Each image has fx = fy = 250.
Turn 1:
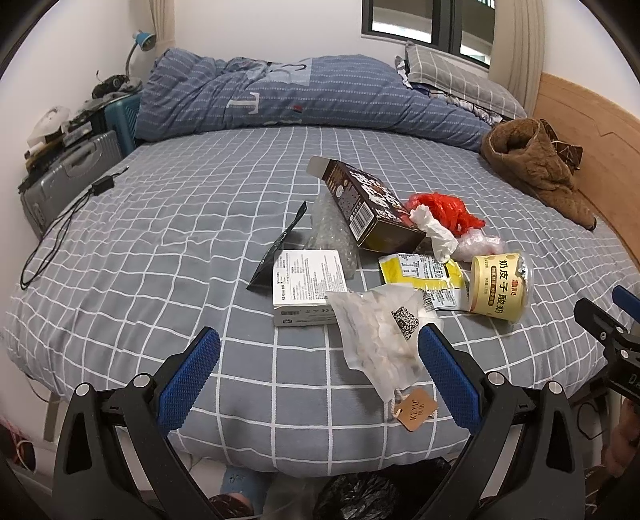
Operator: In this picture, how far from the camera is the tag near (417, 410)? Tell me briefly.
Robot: That's 0.174 metres.
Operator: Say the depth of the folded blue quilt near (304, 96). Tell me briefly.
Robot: 0.715 metres, roughly.
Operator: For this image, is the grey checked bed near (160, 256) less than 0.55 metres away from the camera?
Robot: yep
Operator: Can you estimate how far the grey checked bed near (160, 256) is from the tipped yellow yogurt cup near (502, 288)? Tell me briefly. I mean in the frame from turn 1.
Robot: Around 0.414 metres.
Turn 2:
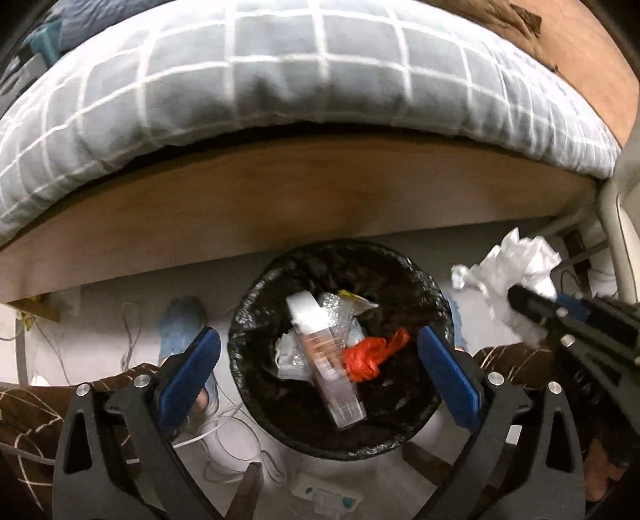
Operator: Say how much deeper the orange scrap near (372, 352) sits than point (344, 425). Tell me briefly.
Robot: 0.066 metres behind.
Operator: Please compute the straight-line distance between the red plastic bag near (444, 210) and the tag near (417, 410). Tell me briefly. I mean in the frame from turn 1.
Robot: Roughly 0.241 metres.
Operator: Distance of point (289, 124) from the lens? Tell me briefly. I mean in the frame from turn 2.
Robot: 0.154 metres.
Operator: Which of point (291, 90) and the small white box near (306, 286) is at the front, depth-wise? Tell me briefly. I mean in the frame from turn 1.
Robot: the small white box near (306, 286)
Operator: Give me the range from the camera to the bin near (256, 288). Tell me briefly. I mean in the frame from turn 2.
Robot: It's roughly 0.282 metres from the lens.
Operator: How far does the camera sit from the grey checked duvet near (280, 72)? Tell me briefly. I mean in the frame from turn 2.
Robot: It's about 0.093 metres away.
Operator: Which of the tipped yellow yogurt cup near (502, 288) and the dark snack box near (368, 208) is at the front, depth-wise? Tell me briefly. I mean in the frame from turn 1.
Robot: Going with the tipped yellow yogurt cup.
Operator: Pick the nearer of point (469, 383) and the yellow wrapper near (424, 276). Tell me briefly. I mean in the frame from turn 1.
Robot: Pretty sure it's point (469, 383).
